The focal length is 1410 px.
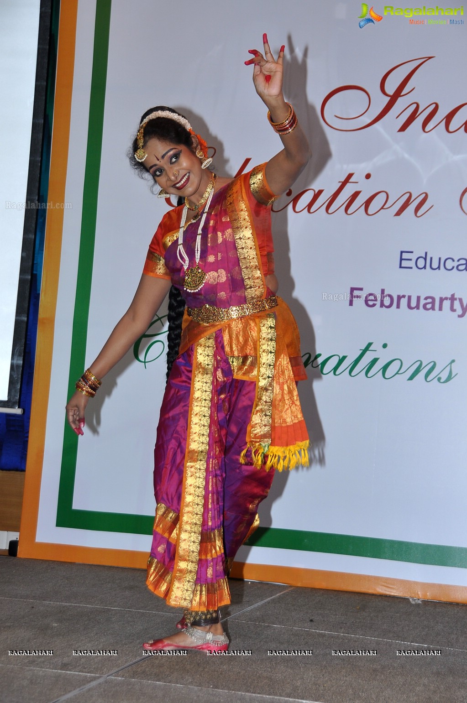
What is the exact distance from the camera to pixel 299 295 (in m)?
6.11

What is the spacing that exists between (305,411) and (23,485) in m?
1.41

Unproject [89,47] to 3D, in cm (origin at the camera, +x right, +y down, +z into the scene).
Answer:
(-66, -139, 646)

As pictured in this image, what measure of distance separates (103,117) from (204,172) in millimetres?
2207

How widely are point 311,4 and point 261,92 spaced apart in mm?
2612

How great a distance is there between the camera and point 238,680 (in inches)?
150

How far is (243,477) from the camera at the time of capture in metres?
4.33

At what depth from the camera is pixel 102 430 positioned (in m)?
6.39

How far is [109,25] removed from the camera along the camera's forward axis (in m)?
6.42

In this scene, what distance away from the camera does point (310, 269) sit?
6.09 meters

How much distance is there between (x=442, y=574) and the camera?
576 centimetres

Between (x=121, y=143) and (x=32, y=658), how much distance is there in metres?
3.02

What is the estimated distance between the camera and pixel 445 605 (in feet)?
18.5

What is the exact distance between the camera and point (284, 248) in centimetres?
614

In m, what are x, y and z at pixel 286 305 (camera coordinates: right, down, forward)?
(0.17, -0.14, 4.48)

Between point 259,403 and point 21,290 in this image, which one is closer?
point 259,403

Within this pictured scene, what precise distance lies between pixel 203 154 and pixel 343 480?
2035mm

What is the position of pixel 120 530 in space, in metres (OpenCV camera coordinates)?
(-0.50, 0.80, 6.30)

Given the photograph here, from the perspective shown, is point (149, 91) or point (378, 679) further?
point (149, 91)

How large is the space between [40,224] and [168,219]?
83.5 inches

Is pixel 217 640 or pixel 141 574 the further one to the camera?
pixel 141 574
